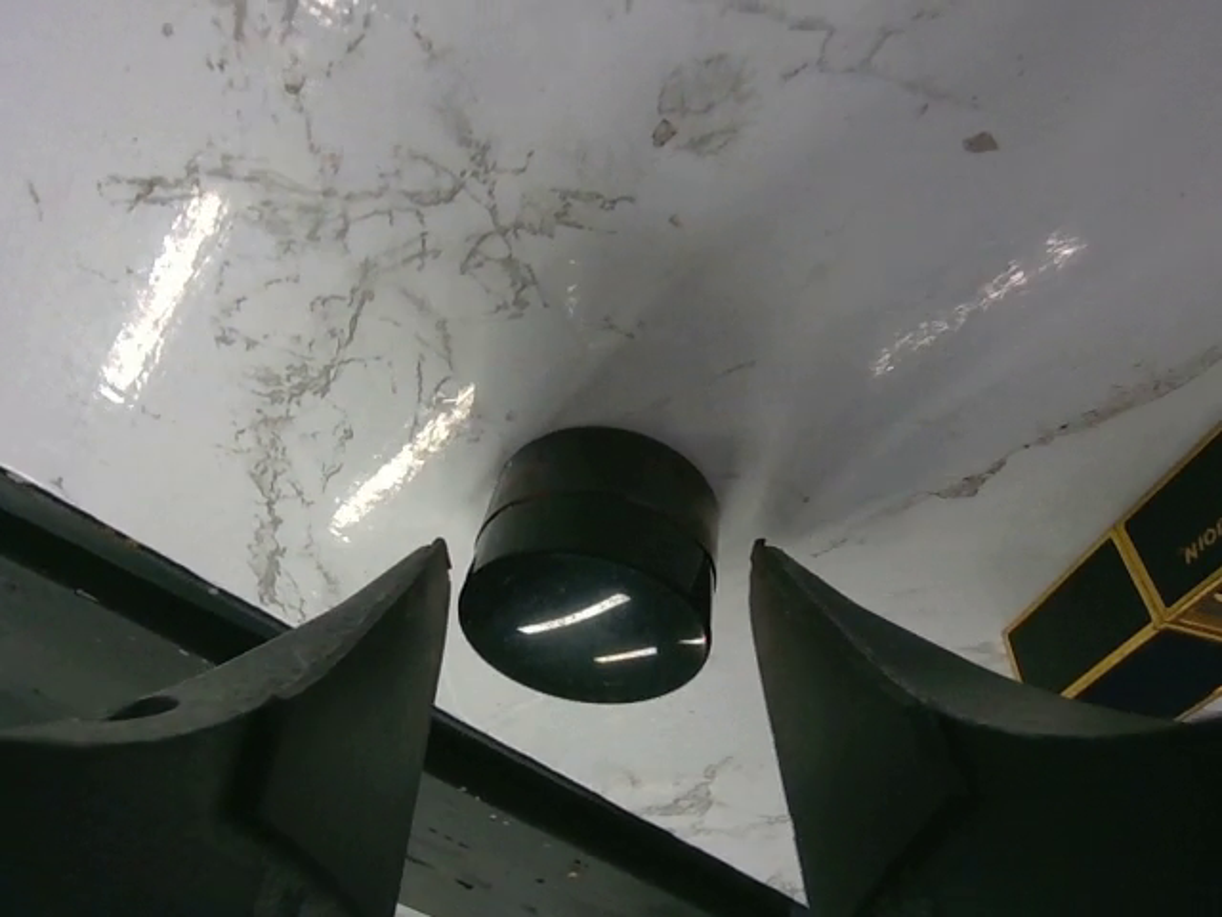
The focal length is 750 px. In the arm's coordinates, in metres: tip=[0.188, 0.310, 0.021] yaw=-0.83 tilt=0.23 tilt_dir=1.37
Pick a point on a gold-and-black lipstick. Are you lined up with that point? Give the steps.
Gold-and-black lipstick: at (1137, 612)
Spot straight below the gripper: (597, 564)
Offset right in the picture ≈ 0.095 m
Offset up in the picture ≈ 0.008 m, after correcting for the viewing angle (in raw pixels, the point is below the landing spot)
Picture right, in the arm's axes = (cos(yaw), sin(yaw)) = (cos(-0.83), sin(-0.83)) = (0.675, -0.738)
Picture up, in the arm's axes = (-sin(yaw), cos(yaw)) = (0.738, 0.675)
Move = offset right × picture right + offset up × picture up = 0.095 × (0.675, -0.738) + 0.008 × (0.738, 0.675) = (0.070, -0.065) m
New position = tip + move = (0.188, 0.310) + (0.070, -0.065) = (0.258, 0.245) m
Distance to move = √(0.070² + (-0.065)²) = 0.096 m
Lined up (within 0.02 m)? 0.096 ≥ 0.02, so no
